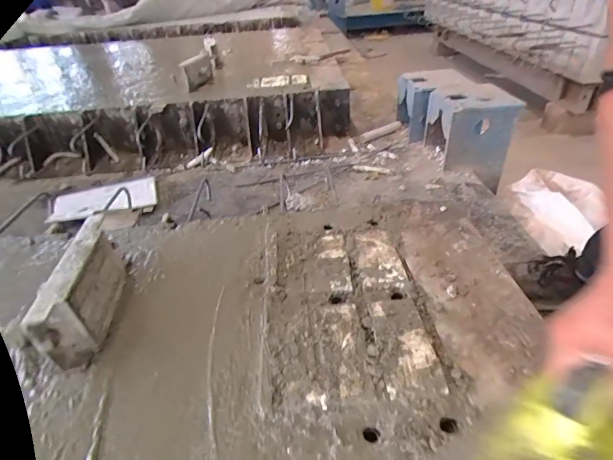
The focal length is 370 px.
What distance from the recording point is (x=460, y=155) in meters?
1.186

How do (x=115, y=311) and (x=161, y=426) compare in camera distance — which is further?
(x=115, y=311)

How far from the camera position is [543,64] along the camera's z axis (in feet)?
6.214

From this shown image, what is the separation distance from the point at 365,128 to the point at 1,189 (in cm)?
139.7

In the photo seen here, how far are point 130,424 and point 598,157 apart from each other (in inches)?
95.51

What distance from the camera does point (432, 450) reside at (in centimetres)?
36.1

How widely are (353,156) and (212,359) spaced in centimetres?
99.4

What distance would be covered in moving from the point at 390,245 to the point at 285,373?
284mm

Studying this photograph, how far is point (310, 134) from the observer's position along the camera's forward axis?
4.858ft

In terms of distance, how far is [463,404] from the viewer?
15.68 inches

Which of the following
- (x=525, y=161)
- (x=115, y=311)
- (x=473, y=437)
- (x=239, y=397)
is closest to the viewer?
(x=473, y=437)

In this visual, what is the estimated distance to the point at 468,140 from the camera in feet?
3.799

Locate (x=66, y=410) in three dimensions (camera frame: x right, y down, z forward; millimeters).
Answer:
(-270, 203, 419)

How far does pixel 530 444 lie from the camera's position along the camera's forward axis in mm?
315

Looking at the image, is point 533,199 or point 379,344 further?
point 533,199

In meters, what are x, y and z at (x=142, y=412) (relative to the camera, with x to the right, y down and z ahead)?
(-0.183, 0.204, 0.416)

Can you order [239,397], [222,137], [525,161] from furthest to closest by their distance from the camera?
[525,161]
[222,137]
[239,397]

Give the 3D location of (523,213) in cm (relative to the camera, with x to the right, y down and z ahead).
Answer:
(63.1, -4.8, 108.5)

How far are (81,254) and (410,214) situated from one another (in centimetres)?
52.7

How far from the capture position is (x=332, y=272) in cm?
57.1

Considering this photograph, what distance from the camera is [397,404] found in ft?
1.311

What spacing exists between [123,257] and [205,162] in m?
0.782

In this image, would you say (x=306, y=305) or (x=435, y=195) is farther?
(x=435, y=195)
